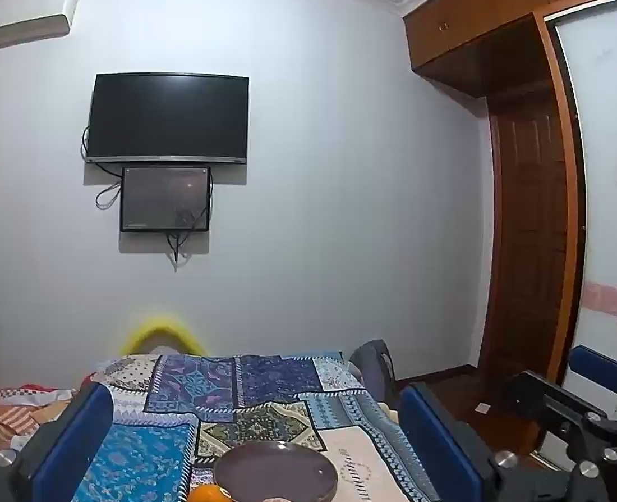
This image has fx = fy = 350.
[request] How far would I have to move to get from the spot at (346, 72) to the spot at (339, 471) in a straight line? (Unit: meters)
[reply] about 1.88 m
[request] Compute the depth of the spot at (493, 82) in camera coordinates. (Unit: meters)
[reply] about 1.86 m
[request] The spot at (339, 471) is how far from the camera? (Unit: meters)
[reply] about 0.49 m
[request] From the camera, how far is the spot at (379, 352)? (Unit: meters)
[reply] about 1.71 m
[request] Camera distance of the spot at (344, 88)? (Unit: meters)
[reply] about 1.76 m
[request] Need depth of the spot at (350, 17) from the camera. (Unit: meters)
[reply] about 1.77 m
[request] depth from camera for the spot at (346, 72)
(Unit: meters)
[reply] about 1.77 m
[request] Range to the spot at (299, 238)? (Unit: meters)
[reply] about 1.70 m
